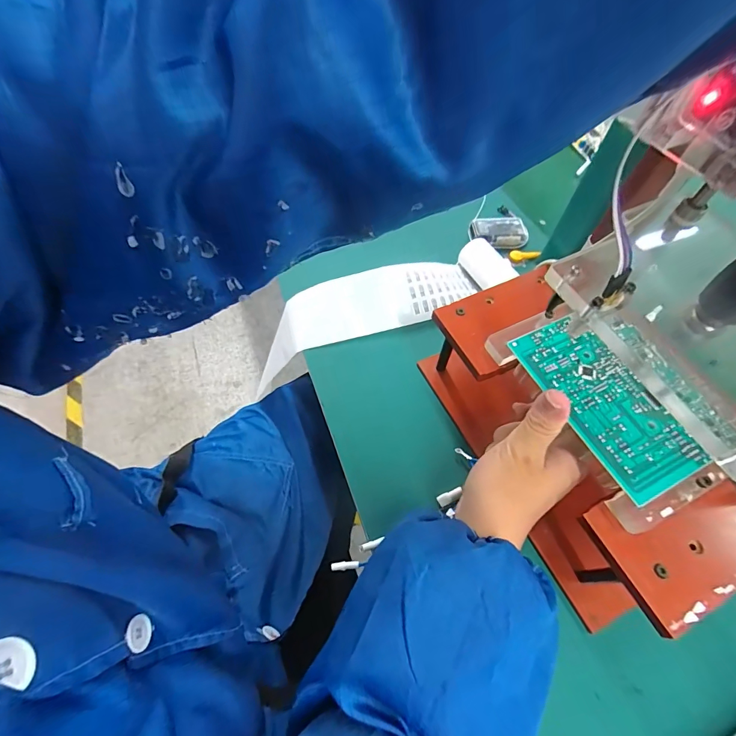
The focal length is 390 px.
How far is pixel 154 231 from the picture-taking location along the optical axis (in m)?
0.14

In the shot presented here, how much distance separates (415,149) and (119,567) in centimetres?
25.3

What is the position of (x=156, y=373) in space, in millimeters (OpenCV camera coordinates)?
(-685, 19, 1251)

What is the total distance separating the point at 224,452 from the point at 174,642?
281 millimetres

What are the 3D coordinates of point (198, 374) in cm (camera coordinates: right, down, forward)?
(-55.6, 2.3, 126.6)

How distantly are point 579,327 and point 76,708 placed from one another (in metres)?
0.29

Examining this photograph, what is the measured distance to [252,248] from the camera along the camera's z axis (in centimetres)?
14.9

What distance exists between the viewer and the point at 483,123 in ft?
0.34

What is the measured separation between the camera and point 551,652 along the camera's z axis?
0.24 meters

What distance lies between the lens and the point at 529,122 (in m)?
0.10

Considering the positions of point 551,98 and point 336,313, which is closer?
point 551,98

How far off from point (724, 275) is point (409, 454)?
0.27 meters

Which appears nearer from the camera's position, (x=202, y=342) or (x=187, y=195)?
(x=187, y=195)

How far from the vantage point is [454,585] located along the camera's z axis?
216mm

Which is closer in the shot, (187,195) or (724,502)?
(187,195)

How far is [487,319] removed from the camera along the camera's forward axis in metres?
0.32

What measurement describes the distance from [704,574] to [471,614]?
0.462 ft

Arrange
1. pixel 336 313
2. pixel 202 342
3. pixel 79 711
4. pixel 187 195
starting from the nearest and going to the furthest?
1. pixel 187 195
2. pixel 79 711
3. pixel 336 313
4. pixel 202 342

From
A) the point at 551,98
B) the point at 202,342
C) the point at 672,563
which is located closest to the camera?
the point at 551,98

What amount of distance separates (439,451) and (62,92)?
35.3 cm

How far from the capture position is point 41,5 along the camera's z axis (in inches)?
4.93

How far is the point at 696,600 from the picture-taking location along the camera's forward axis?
21.7 cm

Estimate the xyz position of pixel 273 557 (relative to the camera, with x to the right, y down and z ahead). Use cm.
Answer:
(-10.6, 21.3, 43.4)
